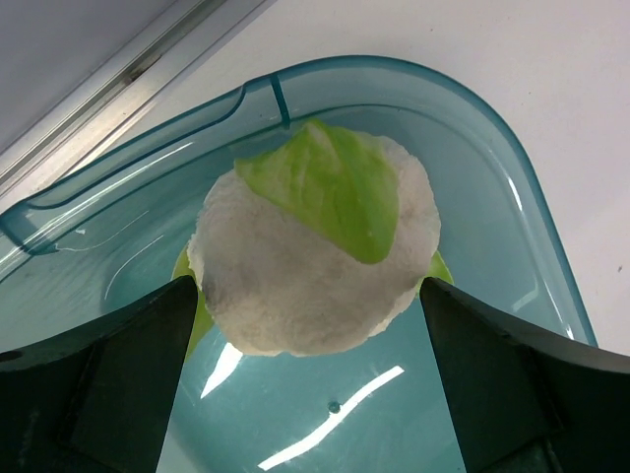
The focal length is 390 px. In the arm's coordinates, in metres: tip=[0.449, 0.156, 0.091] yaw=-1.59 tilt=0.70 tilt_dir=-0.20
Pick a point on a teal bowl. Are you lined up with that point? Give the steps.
Teal bowl: pixel (512, 197)
Going straight down, the gripper lands at: (311, 289)
Error right in the picture ≈ 0.137 m
Error up in the picture ≈ 0.031 m
Picture right, in the arm's axes = (cos(yaw), sin(yaw)) = (cos(-1.59), sin(-1.59)) = (-0.019, -1.000)
Picture up, in the arm's axes = (-sin(yaw), cos(yaw)) = (1.000, -0.019)
Move = error right × picture right + error up × picture up = 0.137 × (-0.019, -1.000) + 0.031 × (1.000, -0.019) = (0.028, -0.138) m
Target = tip + move = (0.449, 0.156) + (0.028, -0.138) = (0.477, 0.018) m
Length of the move = √(0.028² + (-0.138)²) = 0.141 m
Lined up (within 0.02 m)? 0.141 ≥ 0.02, so no
